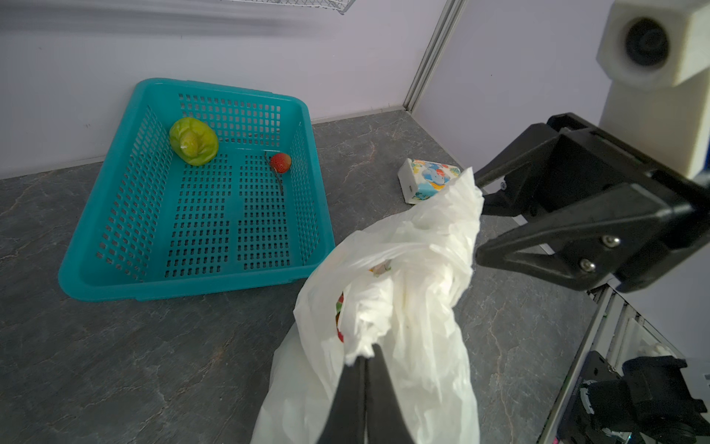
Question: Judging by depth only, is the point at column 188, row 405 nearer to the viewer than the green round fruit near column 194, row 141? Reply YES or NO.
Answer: YES.

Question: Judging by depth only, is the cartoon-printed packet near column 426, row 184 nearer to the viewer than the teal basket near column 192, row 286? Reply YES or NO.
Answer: NO.

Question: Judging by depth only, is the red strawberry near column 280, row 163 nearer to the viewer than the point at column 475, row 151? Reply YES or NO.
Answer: YES.

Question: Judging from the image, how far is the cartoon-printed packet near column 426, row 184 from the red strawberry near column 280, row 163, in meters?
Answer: 0.300 meters.

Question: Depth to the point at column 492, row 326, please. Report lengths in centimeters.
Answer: 45.4 centimeters.

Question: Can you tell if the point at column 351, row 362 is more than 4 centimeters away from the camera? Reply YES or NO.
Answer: YES.

